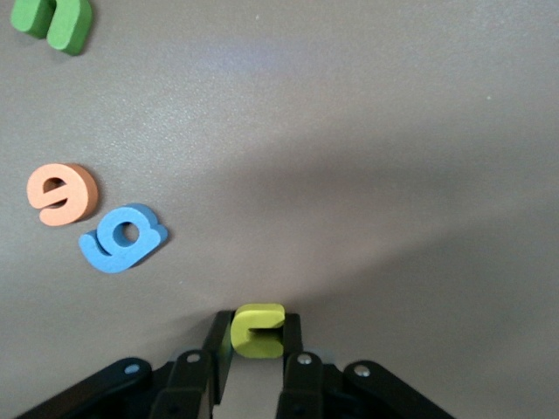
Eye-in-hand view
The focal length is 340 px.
### So how far away from us is point x=37, y=387 in this picture? Reply in plain English.
0.164 m.

### Q: distance between point x=37, y=387 and point x=498, y=277? Reply in plain English.
About 0.226 m, straight-line.

### Checking: how far is point x=29, y=160 from my camera right now? Reply in plain English.
Point x=29, y=160 sits about 0.146 m away.

### Roughly how far is point x=473, y=374 from point x=97, y=161 in the actual scene? Reply in plain English.
Just about 0.200 m.

